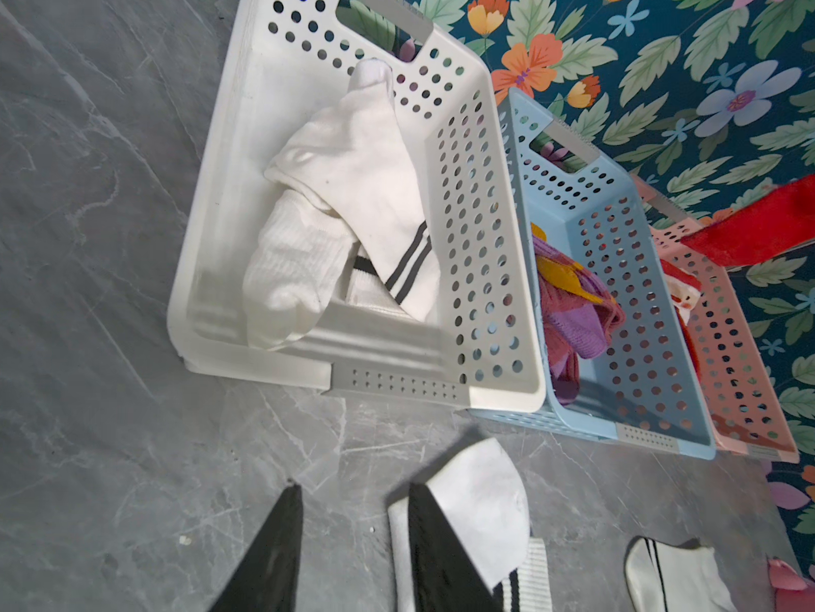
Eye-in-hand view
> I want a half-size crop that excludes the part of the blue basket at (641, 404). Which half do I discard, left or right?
right
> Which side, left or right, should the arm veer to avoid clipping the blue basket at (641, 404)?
left
